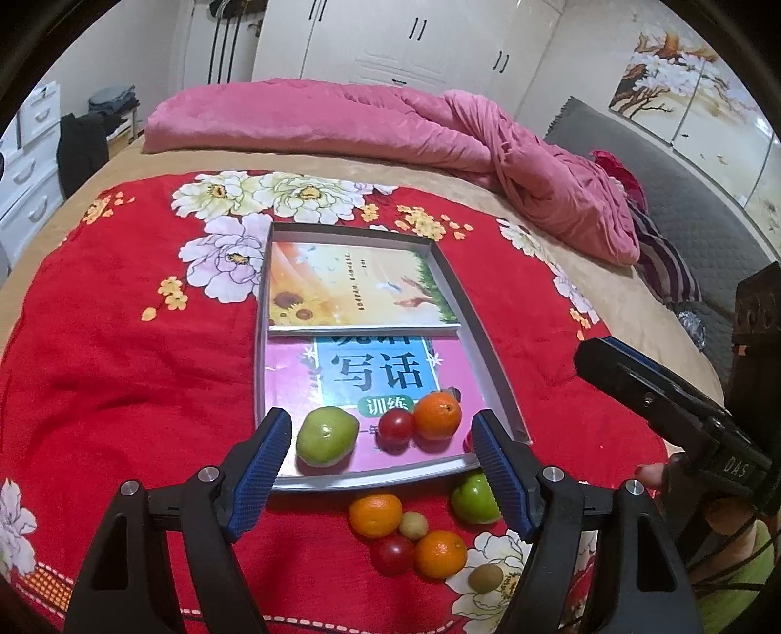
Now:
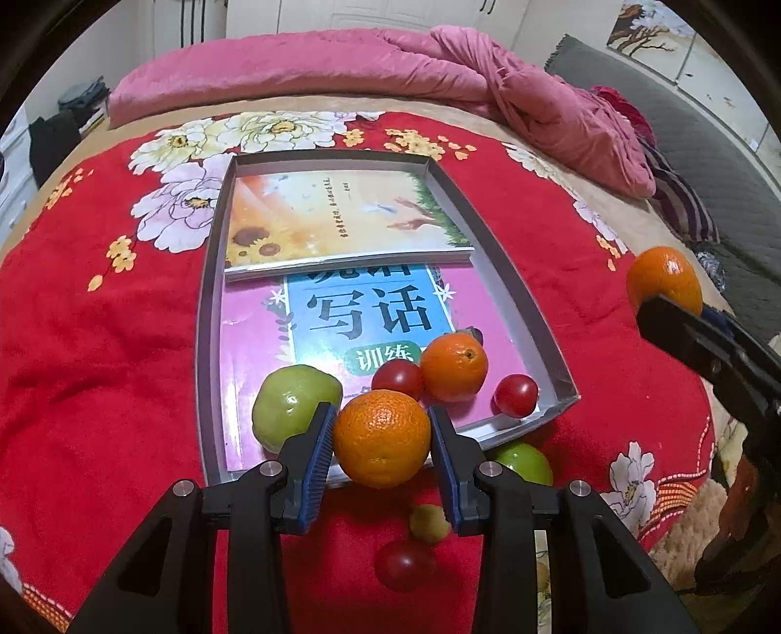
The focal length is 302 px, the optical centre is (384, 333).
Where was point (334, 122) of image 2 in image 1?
[353, 194]
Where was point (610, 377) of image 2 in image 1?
[566, 430]
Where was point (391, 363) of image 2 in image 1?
[393, 410]
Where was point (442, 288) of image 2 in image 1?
[433, 356]
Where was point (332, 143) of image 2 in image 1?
[352, 216]
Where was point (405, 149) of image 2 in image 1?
[413, 227]
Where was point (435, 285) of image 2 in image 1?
[427, 353]
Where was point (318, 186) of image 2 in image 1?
[340, 260]
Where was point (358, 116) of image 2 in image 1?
[374, 189]
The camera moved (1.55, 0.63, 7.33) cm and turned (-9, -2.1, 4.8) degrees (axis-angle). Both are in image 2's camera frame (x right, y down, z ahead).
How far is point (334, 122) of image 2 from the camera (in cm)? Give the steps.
In image 1: (353, 194)
Lens distortion: too large to triangulate
Estimated depth ~ 35.7 cm
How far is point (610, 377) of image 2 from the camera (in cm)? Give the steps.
In image 1: (566, 430)
Lens distortion: too large to triangulate
Estimated depth ~ 22.6 cm
